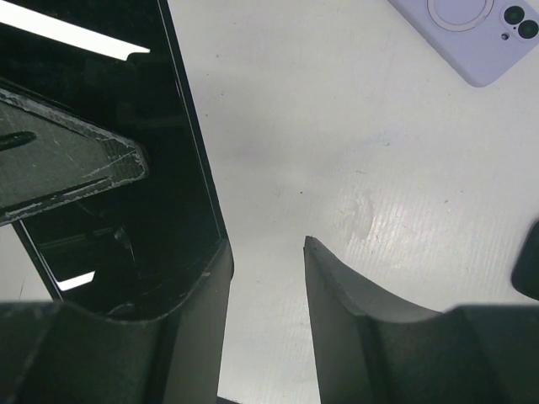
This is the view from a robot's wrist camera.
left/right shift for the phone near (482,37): 19.2 centimeters to the right
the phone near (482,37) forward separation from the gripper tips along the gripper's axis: 22.3 centimeters
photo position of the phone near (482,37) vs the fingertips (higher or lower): higher
